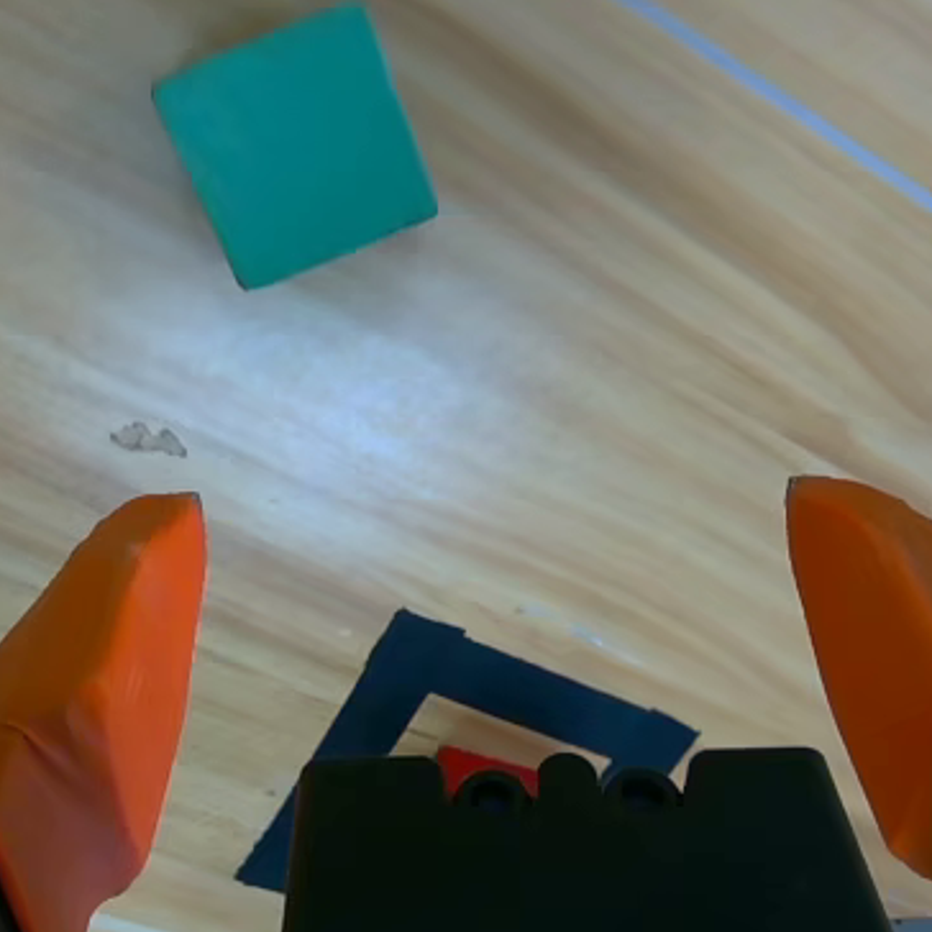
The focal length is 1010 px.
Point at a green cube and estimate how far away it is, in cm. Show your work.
Location: (295, 139)
Edges: (253, 38), (343, 253)
Apparent size = sqrt((343 - 253)**2 + (253 - 38)**2) = 233 px
Real size ~ 4.0 cm
Distance = focal length * real size / apparent size = 1010 * 4.0 / 233 = 17.3 cm
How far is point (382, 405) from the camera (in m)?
0.244
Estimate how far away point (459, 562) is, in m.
0.264
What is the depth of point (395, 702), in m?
0.279
